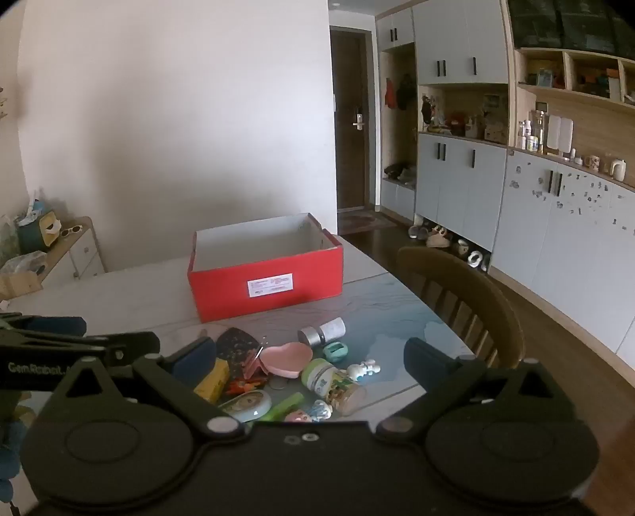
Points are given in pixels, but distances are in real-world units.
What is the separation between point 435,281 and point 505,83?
1.68 metres

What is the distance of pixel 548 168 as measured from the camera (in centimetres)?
123.7

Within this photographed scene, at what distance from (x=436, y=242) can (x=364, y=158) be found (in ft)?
4.29

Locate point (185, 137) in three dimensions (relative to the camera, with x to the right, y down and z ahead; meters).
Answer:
(-0.554, -0.588, 1.124)

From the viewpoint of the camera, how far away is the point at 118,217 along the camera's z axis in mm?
1156

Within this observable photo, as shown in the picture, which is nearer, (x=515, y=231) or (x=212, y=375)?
(x=212, y=375)

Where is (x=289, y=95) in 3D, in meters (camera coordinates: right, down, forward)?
(-0.101, -0.807, 1.194)

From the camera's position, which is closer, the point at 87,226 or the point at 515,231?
the point at 87,226

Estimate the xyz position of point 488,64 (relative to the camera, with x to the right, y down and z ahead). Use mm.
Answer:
(1183, -1368, 1336)

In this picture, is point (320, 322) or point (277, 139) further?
point (277, 139)

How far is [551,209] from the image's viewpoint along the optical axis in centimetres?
128.7

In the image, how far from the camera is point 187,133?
3.674 feet

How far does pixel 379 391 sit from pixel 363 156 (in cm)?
305.4

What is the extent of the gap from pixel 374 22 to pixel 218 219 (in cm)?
269.3

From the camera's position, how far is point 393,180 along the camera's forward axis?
287.8 cm

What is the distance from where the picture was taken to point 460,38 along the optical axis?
56.37 inches

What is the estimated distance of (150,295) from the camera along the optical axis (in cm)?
59.5

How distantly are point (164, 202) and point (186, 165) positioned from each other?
7.85 inches

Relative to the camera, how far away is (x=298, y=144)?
1.32m

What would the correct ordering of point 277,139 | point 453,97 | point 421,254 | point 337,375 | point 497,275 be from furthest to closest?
1. point 453,97
2. point 497,275
3. point 277,139
4. point 421,254
5. point 337,375

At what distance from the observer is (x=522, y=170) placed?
1421 mm

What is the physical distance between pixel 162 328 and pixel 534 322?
1.91 meters

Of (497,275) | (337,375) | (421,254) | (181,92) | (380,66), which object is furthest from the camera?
(380,66)
